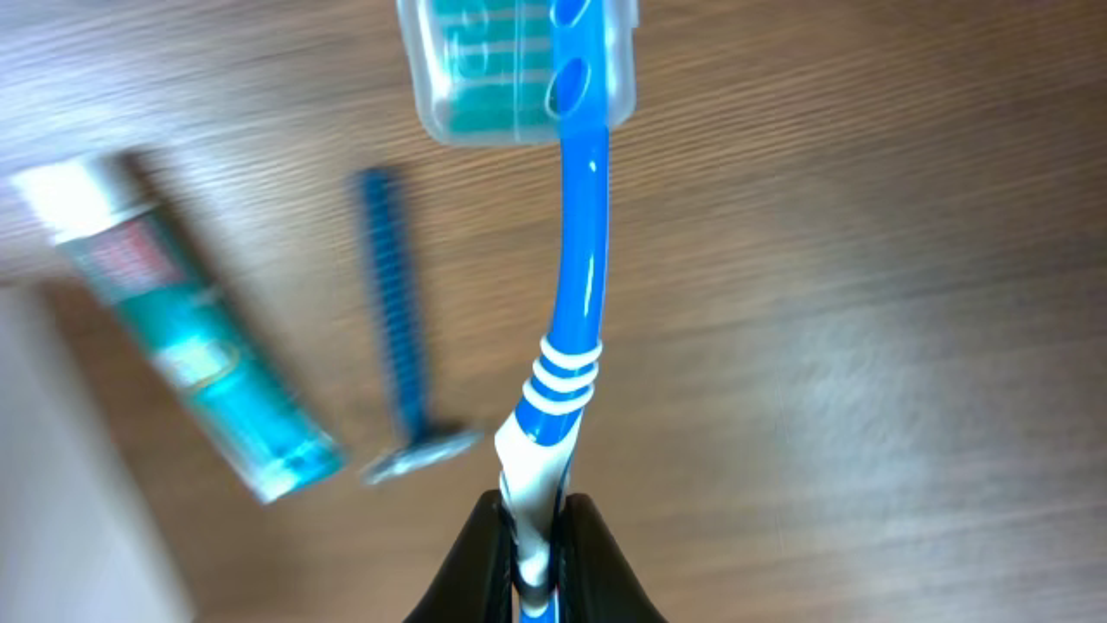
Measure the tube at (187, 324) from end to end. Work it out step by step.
Real size ≈ 14.3 cm
Edge pixels: (58, 163), (312, 481)
Apparent size = √((312 - 58)² + (481 - 163)²) = 407 px
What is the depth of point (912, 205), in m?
0.19
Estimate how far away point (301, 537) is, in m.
0.26
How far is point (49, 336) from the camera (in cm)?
21.9
